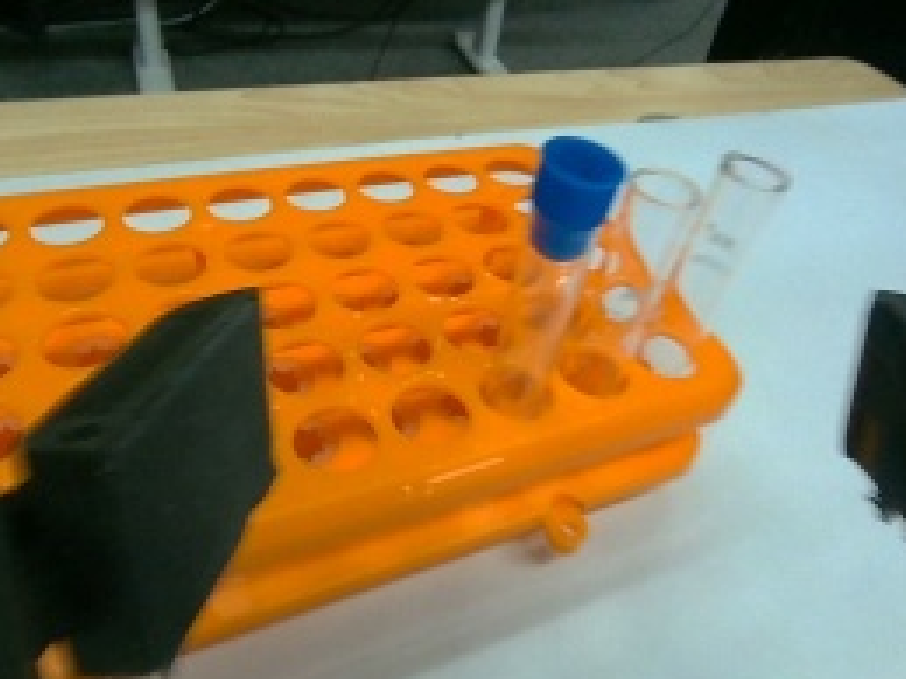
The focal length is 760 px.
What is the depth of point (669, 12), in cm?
237.2
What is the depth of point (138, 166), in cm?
33.6
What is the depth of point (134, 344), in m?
0.079
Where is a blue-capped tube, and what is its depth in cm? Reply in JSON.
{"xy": [578, 176], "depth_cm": 14.1}
